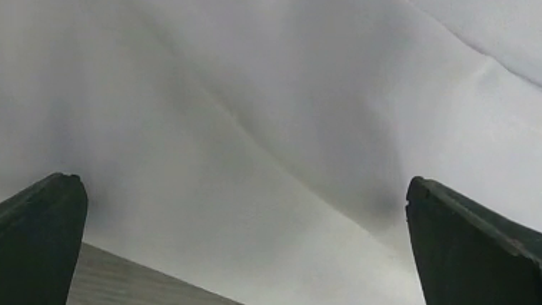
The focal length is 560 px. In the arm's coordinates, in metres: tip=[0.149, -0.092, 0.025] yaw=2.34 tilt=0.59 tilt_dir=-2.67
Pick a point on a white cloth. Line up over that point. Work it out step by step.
White cloth: at (242, 0)
Spot straight below the gripper: (234, 169)
Gap right in the picture ≈ 0.002 m
Gap up in the picture ≈ 0.048 m
Picture right, in the arm's axes = (cos(yaw), sin(yaw)) = (cos(2.34), sin(2.34)) = (-0.696, 0.718)
Picture up, in the arm's axes = (-sin(yaw), cos(yaw)) = (-0.718, -0.696)
Move = gap right × picture right + gap up × picture up = 0.002 × (-0.696, 0.718) + 0.048 × (-0.718, -0.696) = (-0.036, -0.032) m
Goal = tip + move = (0.149, -0.092) + (-0.036, -0.032) = (0.113, -0.124) m
Length of the move = √((-0.036)² + (-0.032)²) = 0.048 m
Already lined up (within 0.02 m)? 0.048 ≥ 0.02, so no
